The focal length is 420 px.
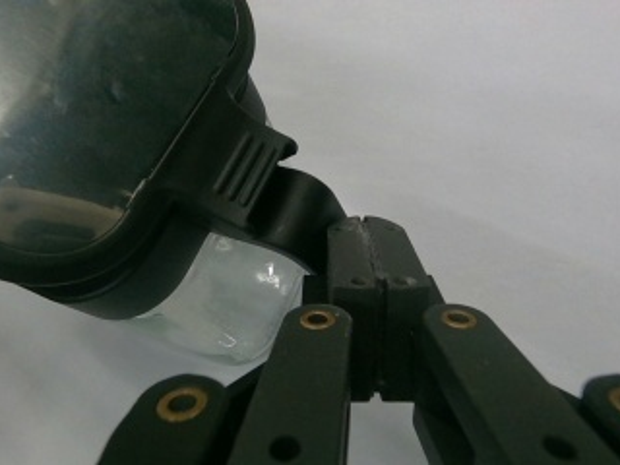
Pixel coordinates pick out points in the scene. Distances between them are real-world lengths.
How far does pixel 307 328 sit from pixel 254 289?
0.332ft

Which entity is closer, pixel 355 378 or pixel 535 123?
pixel 355 378

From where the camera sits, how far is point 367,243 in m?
0.093

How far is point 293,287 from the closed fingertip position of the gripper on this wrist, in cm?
5.9

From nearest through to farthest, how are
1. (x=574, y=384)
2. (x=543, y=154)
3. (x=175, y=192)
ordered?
(x=175, y=192) < (x=574, y=384) < (x=543, y=154)

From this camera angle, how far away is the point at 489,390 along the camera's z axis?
0.053m

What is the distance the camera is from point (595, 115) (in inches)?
6.29

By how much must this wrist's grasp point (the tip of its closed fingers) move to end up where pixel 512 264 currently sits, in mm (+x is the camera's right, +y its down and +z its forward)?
(57, 5, 33)

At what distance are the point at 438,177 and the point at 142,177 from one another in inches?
4.71

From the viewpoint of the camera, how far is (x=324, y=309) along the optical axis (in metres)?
0.074

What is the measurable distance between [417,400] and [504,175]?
0.377 feet

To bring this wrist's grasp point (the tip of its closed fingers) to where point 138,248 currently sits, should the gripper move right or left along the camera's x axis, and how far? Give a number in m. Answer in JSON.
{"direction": "left", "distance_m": 0.050}

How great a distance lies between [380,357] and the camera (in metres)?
0.079

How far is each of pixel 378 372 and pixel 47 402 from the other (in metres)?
0.162

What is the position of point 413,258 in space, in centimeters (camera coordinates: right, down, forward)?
(2.1, 0.5, 8.5)

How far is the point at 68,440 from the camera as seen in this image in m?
0.166

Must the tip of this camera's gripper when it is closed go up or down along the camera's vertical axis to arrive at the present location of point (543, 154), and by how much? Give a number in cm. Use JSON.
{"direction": "up", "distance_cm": 3.7}

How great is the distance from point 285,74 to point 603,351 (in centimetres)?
18.8

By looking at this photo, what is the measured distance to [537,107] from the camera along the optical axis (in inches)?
6.67

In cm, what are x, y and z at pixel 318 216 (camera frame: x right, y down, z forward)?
(0.2, -0.4, 9.4)

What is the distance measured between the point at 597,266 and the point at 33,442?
0.723ft

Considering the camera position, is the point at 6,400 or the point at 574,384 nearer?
the point at 574,384

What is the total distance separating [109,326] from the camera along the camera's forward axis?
0.608 ft

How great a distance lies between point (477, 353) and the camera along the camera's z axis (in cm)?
6.1

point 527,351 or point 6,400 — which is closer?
point 527,351

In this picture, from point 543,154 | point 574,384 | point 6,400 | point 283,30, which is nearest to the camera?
point 574,384

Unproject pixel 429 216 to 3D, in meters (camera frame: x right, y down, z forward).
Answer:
(0.047, -0.006, 0.163)
